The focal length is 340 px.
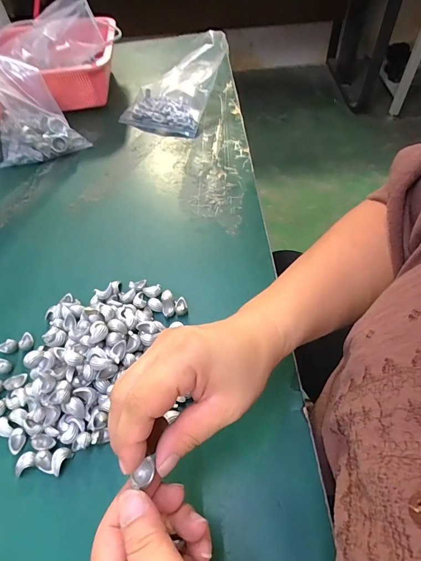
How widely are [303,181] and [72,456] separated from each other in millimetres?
1455

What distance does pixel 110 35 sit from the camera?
0.58 meters

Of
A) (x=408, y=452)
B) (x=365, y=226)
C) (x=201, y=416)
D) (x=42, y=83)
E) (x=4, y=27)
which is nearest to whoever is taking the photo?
(x=408, y=452)

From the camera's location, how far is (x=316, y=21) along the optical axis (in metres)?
1.74

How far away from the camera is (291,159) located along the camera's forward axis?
1.65 m

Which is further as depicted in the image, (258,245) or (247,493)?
(258,245)

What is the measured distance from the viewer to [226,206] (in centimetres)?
43.3

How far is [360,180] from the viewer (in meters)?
1.52

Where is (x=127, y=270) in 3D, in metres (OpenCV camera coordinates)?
(-0.096, -0.012, 0.390)

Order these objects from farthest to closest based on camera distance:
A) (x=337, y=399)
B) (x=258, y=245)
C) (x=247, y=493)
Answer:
(x=258, y=245), (x=247, y=493), (x=337, y=399)

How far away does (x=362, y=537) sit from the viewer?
0.17 m

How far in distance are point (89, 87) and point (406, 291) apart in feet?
1.85

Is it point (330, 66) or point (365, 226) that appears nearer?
point (365, 226)

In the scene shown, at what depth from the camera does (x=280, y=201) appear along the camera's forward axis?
4.677 feet

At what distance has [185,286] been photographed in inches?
14.49

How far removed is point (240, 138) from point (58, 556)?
1.711ft

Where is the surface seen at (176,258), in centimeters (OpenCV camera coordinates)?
(-3.9, -2.6, 39.5)

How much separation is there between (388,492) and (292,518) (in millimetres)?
115

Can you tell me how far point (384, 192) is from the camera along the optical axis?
0.956 ft

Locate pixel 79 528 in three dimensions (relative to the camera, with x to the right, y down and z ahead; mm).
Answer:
(-98, 186, 253)

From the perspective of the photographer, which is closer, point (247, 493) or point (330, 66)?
point (247, 493)

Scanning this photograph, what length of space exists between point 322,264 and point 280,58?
2.23m

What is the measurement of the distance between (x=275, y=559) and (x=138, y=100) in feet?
2.00
